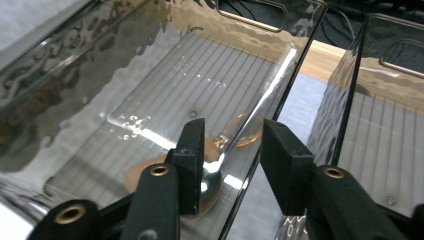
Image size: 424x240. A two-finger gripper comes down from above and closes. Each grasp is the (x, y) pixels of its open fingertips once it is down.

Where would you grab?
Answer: [[224, 195], [255, 205]]

